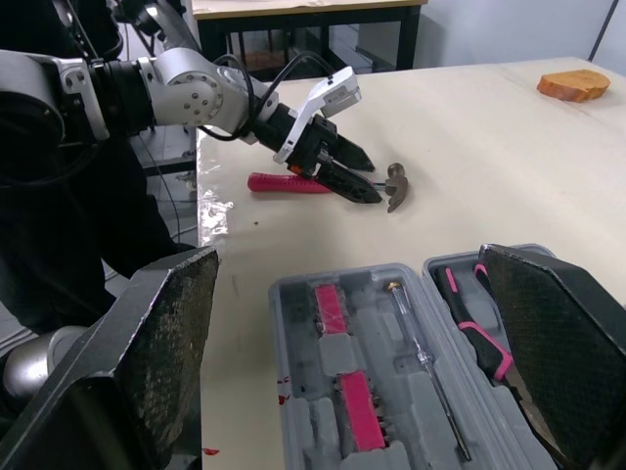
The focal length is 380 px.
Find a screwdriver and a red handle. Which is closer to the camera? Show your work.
Screwdriver: pixel (394, 288), depth ≈ 30.6 cm
Red handle: pixel (259, 181), depth ≈ 43.2 cm
Comparison: 30.6 < 43.2
Answer: screwdriver
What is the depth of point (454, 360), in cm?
25.4
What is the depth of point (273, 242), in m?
0.372
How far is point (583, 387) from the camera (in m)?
0.064
